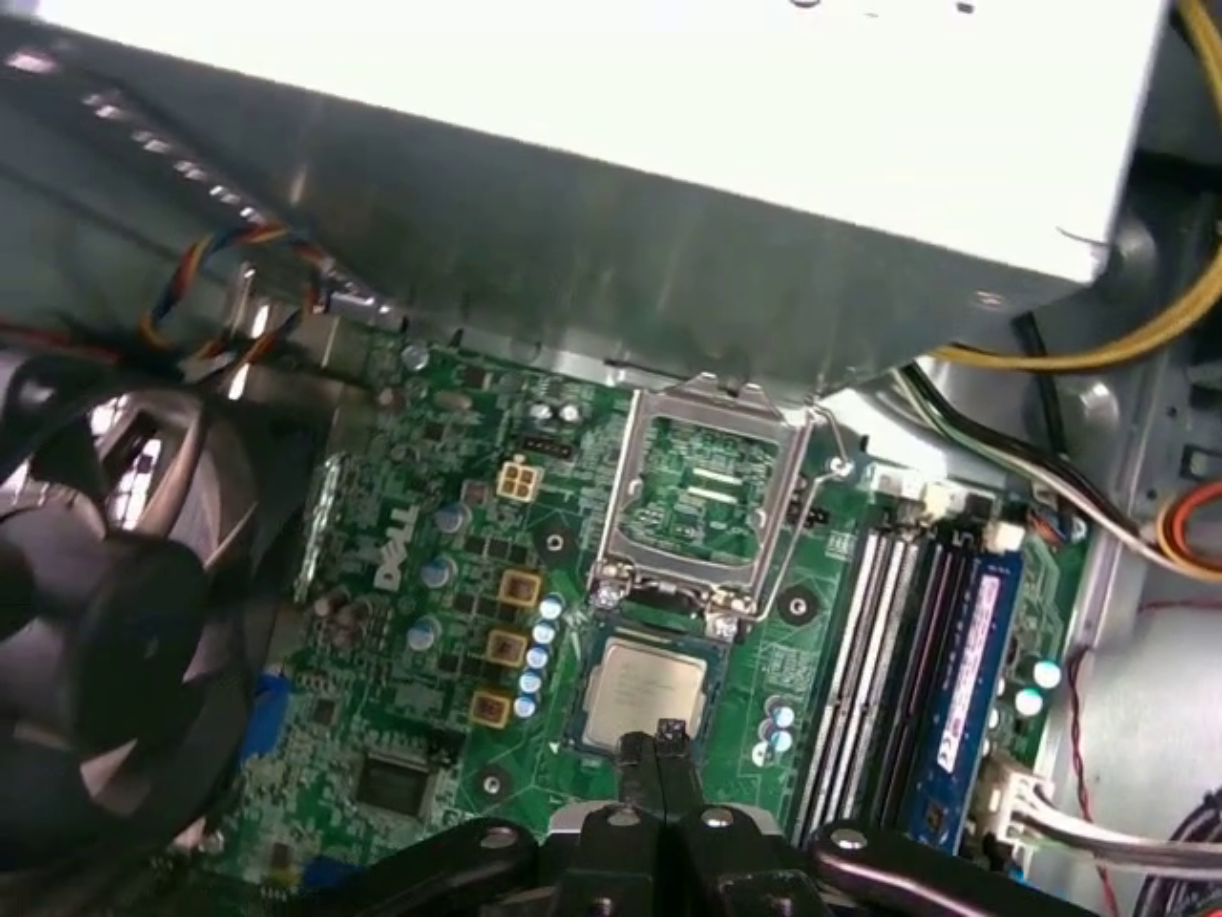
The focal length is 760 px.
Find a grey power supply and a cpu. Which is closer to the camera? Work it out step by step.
Grey power supply: pixel (669, 115), depth ~ 8.8 cm
Cpu: pixel (646, 690), depth ~ 22.0 cm
Comparison: 8.8 < 22.0
Closer to the camera: grey power supply
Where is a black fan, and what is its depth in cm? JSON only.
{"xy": [96, 629], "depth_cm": 11.8}
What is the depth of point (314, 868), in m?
0.224
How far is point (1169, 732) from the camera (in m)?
0.235
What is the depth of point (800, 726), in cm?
22.5
